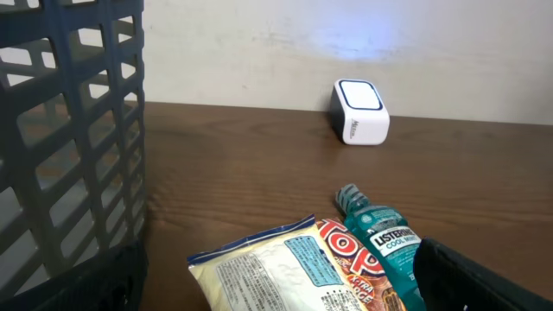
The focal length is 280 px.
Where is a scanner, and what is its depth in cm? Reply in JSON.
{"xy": [359, 111], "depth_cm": 48.2}
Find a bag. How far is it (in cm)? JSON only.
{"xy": [284, 272], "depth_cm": 22.4}
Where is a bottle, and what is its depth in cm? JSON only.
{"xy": [380, 242], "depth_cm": 27.8}
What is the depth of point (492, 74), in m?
0.629
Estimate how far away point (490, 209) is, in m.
0.402
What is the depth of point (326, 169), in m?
0.432
